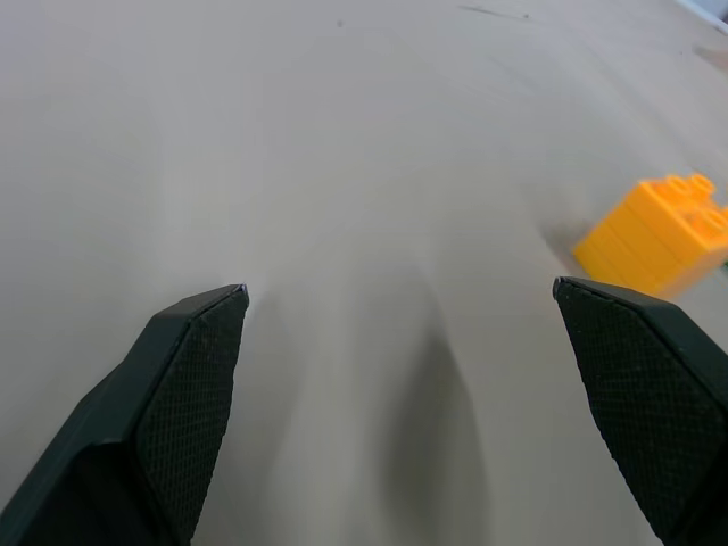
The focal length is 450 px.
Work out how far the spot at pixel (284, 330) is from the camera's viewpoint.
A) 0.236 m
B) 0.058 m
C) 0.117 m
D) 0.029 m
C) 0.117 m
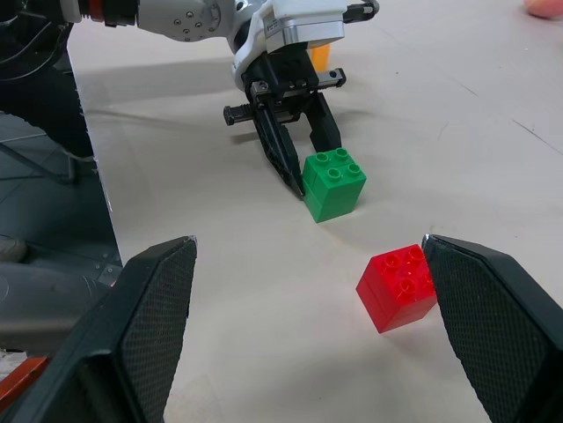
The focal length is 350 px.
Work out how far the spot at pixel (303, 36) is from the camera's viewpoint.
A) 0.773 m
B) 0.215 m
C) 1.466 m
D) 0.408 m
B) 0.215 m
